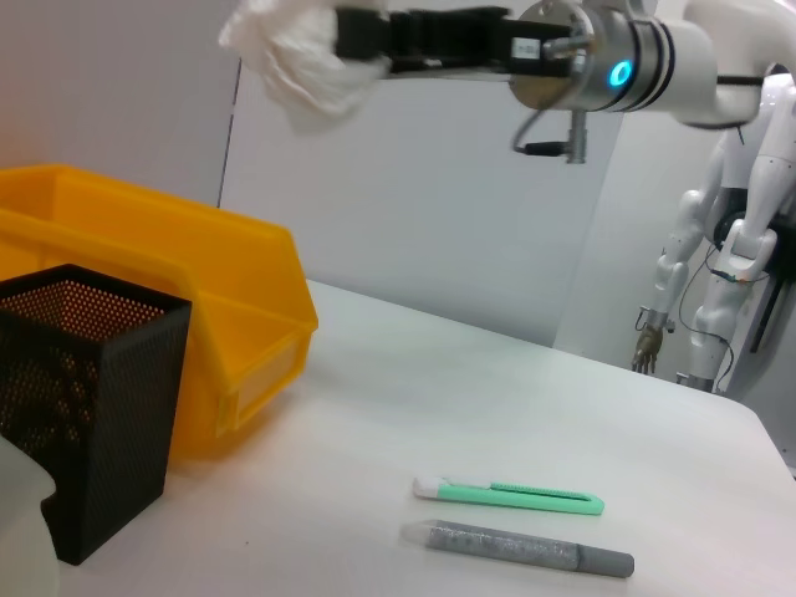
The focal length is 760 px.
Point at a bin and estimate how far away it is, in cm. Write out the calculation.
Position in the image: (163, 311)
Edge pixels: (95, 273), (95, 550)
Apparent size = 550 - 273 = 277 px
Real size ≈ 13.4 cm
Depth = focal length · real size / apparent size = 760 · 13.4 / 277 = 36.8 cm
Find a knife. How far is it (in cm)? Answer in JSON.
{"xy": [508, 496], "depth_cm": 46.9}
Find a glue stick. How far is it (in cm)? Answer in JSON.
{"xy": [515, 547], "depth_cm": 41.8}
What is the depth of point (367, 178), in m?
0.825
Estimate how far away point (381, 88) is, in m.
0.798
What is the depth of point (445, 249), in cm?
83.2
